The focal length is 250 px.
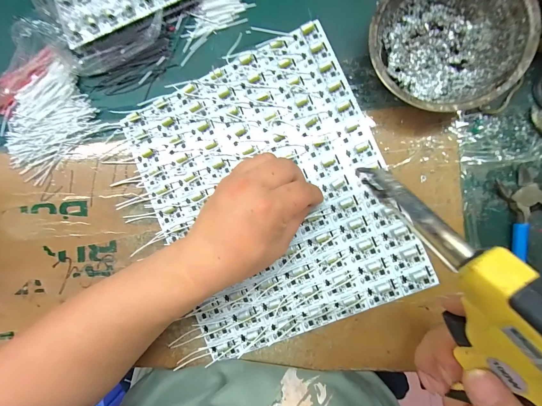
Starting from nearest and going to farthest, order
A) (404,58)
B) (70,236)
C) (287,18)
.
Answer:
(404,58) → (287,18) → (70,236)

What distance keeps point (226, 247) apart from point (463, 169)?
236 mm

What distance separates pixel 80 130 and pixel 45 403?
26.5 cm

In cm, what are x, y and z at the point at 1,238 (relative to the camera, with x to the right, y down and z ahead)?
(-34.1, 4.5, 31.9)

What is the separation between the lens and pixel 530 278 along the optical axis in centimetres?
13.6

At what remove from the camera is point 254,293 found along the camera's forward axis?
0.881 ft

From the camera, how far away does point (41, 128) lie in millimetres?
296

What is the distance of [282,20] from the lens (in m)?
0.272

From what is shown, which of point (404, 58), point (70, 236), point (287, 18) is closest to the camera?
point (404, 58)

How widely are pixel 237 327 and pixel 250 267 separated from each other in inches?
4.64

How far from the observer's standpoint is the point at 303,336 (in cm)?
26.3

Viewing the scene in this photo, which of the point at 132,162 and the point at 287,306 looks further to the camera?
the point at 132,162

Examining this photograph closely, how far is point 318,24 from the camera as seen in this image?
0.864 ft

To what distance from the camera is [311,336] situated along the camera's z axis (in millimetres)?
262

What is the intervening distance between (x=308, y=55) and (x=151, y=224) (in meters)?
0.252

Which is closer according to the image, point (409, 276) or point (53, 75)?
point (409, 276)

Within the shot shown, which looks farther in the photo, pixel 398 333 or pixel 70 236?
pixel 70 236

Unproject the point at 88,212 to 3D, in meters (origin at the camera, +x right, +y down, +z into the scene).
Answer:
(-0.216, 0.011, 0.298)

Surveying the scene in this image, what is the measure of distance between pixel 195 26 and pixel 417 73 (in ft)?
0.782

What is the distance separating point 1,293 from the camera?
31.5 cm

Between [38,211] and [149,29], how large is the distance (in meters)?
0.251

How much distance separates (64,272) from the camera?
0.991 feet

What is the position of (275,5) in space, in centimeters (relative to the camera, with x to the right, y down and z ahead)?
(0.5, -21.3, 27.2)
